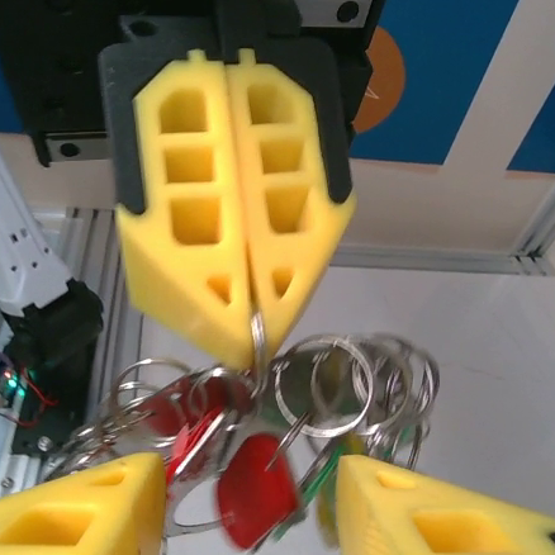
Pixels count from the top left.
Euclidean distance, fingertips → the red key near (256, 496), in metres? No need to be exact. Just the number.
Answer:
0.03
